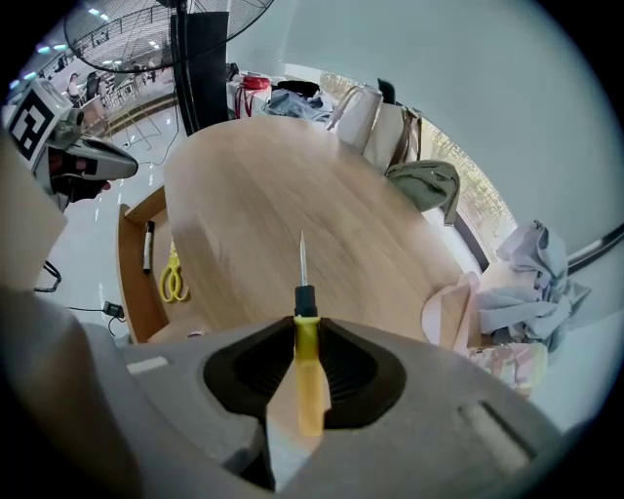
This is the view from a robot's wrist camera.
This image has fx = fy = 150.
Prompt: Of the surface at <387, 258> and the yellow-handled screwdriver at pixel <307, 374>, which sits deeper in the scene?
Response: surface at <387, 258>

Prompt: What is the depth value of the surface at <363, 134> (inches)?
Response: 14.6

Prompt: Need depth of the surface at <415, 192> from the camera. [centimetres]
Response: 32.0

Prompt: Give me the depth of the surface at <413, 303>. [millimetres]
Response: 217

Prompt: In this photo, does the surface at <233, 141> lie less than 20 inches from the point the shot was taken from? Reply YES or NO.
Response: YES

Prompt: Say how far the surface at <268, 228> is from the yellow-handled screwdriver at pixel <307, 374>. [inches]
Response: 7.5

